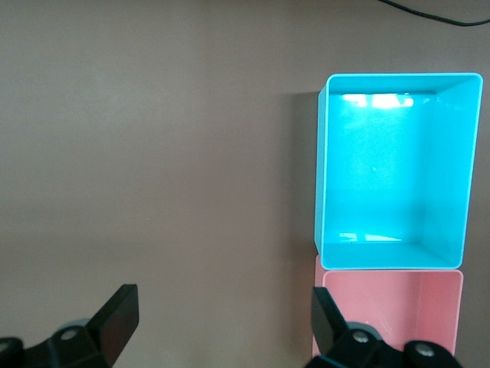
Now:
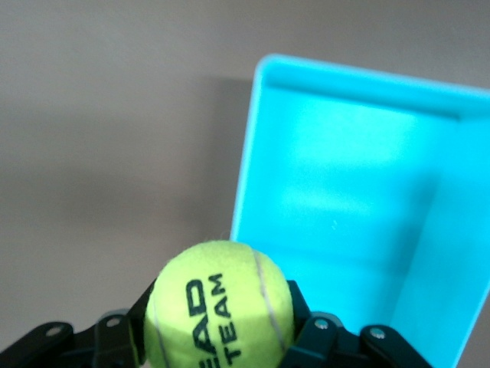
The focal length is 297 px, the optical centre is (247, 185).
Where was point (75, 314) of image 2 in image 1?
[211, 263]
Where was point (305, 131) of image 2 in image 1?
[341, 113]
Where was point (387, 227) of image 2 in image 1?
[404, 164]
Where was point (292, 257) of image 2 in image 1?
[348, 195]
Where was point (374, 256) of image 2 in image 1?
[401, 185]
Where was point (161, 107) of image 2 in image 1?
[256, 115]
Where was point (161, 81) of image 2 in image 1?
[255, 100]
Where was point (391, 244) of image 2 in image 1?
[409, 174]
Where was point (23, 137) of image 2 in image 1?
[176, 147]
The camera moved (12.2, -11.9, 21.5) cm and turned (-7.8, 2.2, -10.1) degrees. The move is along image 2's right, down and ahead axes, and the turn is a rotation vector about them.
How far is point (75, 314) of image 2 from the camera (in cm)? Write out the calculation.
Same point in image 1: (211, 263)
Lens distortion: small
Corrected for the turn = (211, 263) rotated by (7.8, -2.2, 10.1) degrees = (191, 213)
Parallax in x = 191 - 75 = 116 px
Pixels from centre = 191 - 247 = -56 px
Depth = (focal length * move right - pixels from centre * move ahead) / parallax = (297 * 12.2 - (-56) * 21.5) / 116 = (3623.4 - (-1204)) / 116 = 4827.4 / 116 = 41.6 cm
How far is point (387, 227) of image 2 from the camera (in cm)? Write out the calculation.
Same point in image 1: (404, 164)
Lens distortion: small
Corrected for the turn = (404, 164) rotated by (7.8, -2.2, 10.1) degrees = (396, 151)
Parallax in y = 151 - 227 = -76 px
Pixels from centre = 151 - 185 = -34 px
Depth = (focal length * move down - pixels from centre * move ahead) / parallax = (297 * (-11.9) - (-34) * 21.5) / (-76) = (-3534.3 - (-731)) / (-76) = -2803.3 / (-76) = 36.9 cm
